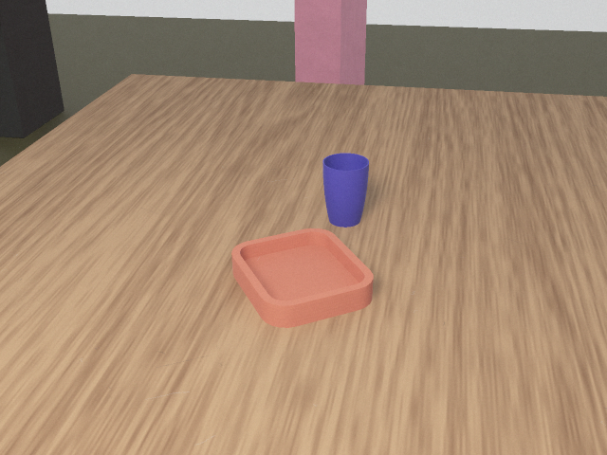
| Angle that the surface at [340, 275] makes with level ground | 0 deg |
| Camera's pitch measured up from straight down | 62 deg |
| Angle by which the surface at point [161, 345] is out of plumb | 90 deg |
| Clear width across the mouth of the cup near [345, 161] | 46 mm |
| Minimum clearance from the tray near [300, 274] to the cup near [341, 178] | 47 mm |
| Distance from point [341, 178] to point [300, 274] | 123 mm |
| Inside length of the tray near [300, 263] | 106 mm |
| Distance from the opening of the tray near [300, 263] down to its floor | 15 mm |
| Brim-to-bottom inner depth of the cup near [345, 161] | 61 mm |
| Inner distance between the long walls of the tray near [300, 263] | 91 mm |
